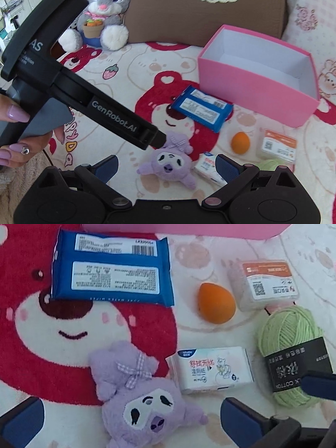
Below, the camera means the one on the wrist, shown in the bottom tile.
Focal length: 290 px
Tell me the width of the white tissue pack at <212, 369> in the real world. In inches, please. 1.7 inches
